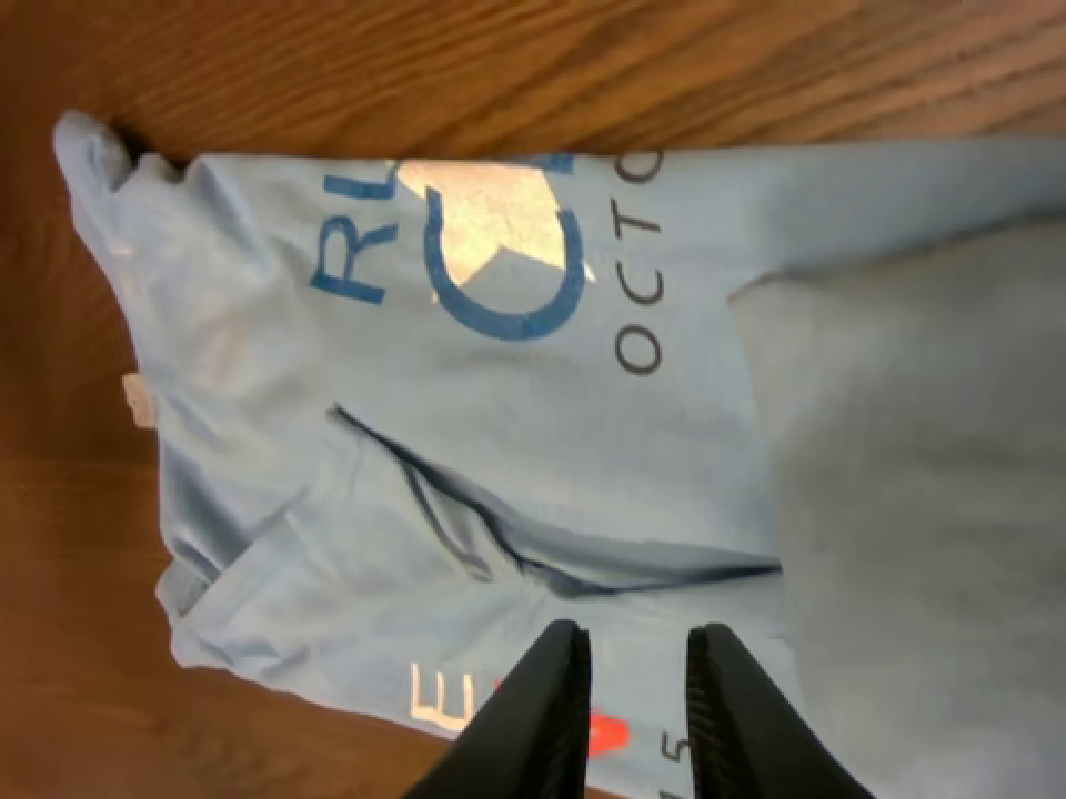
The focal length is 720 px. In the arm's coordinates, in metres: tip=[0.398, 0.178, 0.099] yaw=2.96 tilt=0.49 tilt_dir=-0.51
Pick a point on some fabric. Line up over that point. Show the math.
Fabric: at (1053, 391)
Spot straight below the gripper: (812, 446)
Gap right in the picture ≈ 0.049 m
Gap up in the picture ≈ 0.019 m
Picture right, in the arm's axes = (cos(yaw), sin(yaw)) = (cos(2.96), sin(2.96)) = (-0.984, 0.181)
Picture up, in the arm's axes = (-sin(yaw), cos(yaw)) = (-0.181, -0.984)
Move = gap right · picture right + gap up · picture up = 0.049 · (-0.984, 0.181) + 0.019 · (-0.181, -0.984) = (-0.052, -0.010) m
Target = tip + move = (0.398, 0.178) + (-0.052, -0.010) = (0.346, 0.168) m
Distance to move = √((-0.052)² + (-0.010)²) = 0.053 m
Lined up to begin with (within 0.02 m)? 0.053 ≥ 0.02, so no
